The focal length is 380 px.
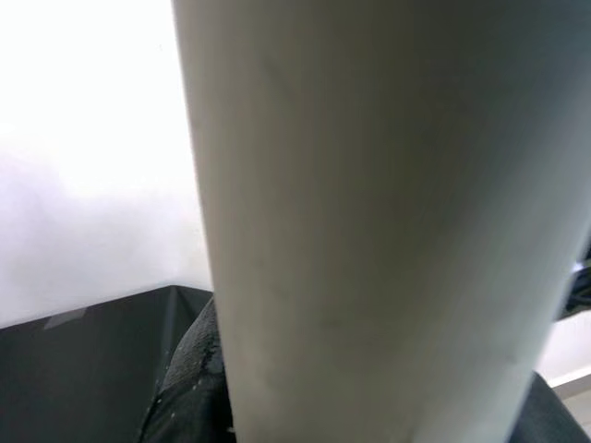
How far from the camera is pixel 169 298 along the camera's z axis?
1.860 ft

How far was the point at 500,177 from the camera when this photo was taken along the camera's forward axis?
4.2cm

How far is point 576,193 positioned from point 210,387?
0.059 m

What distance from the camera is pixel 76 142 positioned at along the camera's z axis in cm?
51.1

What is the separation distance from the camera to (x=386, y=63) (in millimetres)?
39

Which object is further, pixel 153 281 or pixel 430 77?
pixel 153 281

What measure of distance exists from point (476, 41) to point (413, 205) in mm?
18

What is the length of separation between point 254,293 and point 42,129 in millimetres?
572

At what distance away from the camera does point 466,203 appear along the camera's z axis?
0.043 meters

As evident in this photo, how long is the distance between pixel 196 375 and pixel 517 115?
58mm

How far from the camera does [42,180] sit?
514mm

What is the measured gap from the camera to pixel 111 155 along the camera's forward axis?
0.526 metres

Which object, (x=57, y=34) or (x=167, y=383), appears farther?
(x=57, y=34)

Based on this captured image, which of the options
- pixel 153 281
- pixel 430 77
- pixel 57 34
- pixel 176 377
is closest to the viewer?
pixel 430 77

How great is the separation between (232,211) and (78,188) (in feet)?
1.864

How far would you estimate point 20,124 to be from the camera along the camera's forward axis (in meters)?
0.488

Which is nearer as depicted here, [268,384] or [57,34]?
[268,384]

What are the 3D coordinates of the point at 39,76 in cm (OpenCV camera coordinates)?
(-33.0, -18.6, 47.6)

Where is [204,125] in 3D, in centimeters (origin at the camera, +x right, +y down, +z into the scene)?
(-1.3, -1.3, 5.0)

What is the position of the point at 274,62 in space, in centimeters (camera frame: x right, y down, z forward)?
(-0.3, -1.8, 4.2)

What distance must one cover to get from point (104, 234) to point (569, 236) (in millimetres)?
601

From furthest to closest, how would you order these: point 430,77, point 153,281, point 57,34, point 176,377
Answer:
point 153,281 > point 57,34 > point 176,377 > point 430,77

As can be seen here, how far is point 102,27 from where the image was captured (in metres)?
0.471
